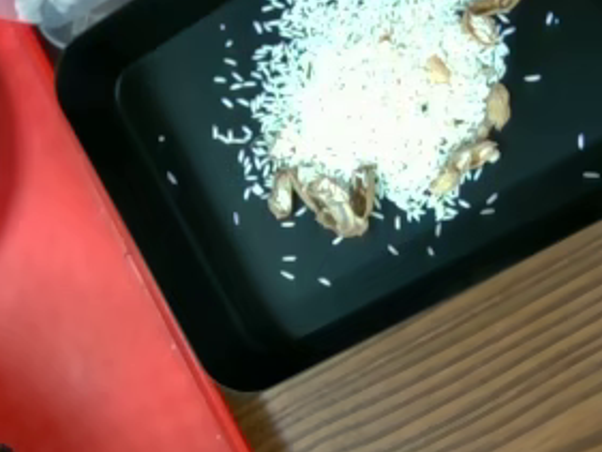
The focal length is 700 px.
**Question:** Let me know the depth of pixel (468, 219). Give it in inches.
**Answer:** It's roughly 13.0 inches from the lens.

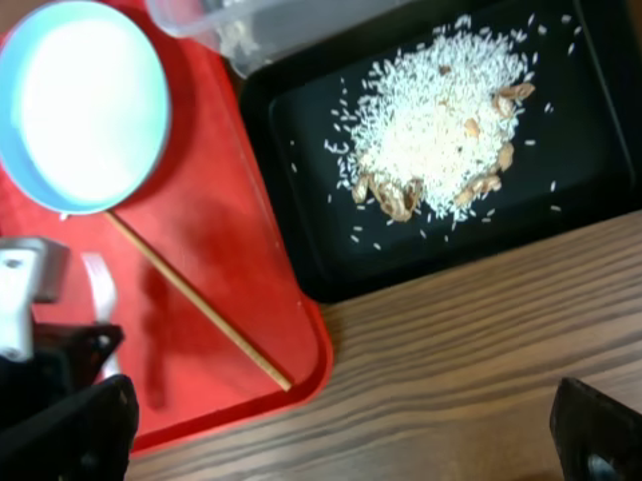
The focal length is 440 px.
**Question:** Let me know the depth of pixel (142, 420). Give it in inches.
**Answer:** It's roughly 16.7 inches from the lens.

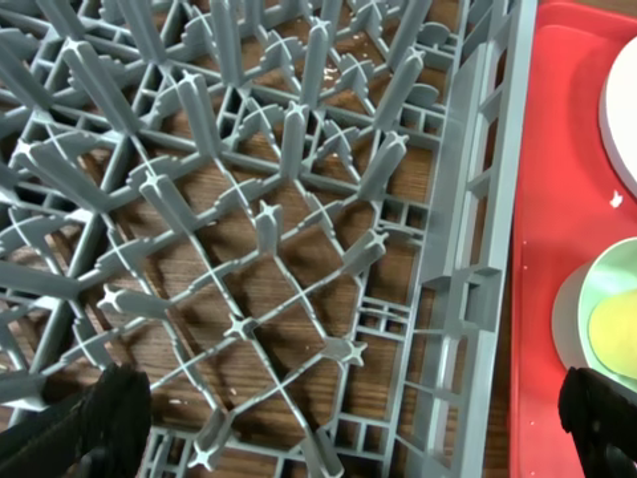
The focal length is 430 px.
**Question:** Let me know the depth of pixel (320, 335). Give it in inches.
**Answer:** It's roughly 10.9 inches from the lens.

